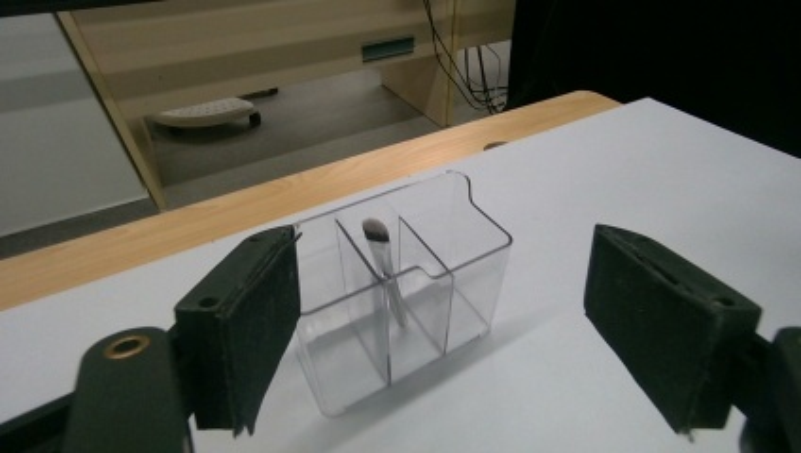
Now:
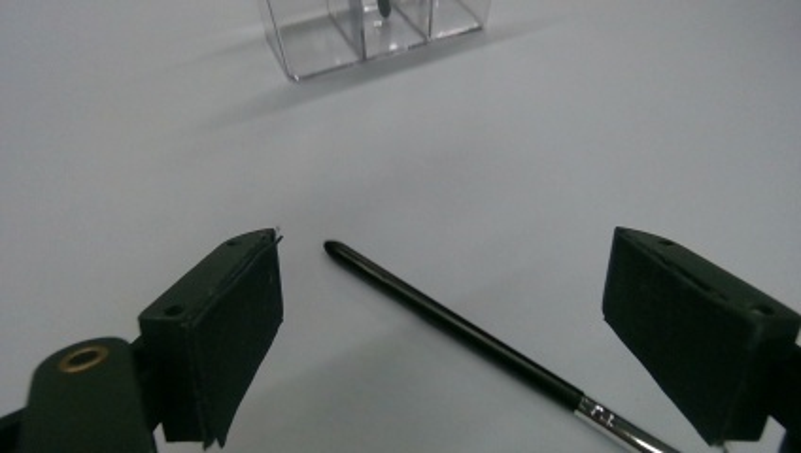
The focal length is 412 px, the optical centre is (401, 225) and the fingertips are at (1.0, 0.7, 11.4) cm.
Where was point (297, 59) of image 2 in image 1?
[328, 387]
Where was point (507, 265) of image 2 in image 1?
out of view
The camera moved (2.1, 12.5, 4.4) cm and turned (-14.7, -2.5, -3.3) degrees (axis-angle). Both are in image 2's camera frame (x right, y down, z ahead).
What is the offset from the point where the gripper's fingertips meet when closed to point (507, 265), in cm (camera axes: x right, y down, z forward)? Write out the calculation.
In image 1: out of view, so can't triangulate
Depth ≈ 15.8 cm
Right of the camera = (x - centre x) * depth / focal length = (507 - 401) * 15.8 / 412 = 4.1 cm
Down from the camera = (y - centre y) * depth / focal length = (265 - 225) * 15.8 / 412 = 1.5 cm
From the fingertips = (right, down, depth) - fingertips = (4.1, 1.5, 15.8) - (1.0, 0.7, 11.4) = (3.1, 0.8, 4.4) cm
Between the fingers? no
